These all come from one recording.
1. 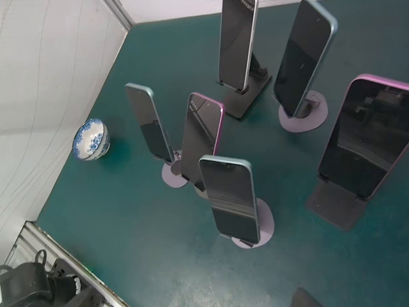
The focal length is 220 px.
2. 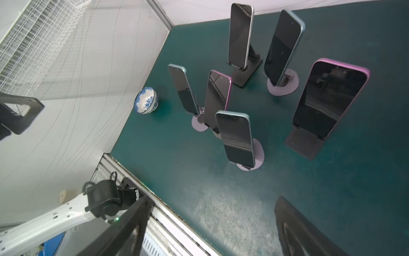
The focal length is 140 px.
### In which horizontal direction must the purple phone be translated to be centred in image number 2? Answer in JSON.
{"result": "left"}

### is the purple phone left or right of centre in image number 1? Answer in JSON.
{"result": "right"}

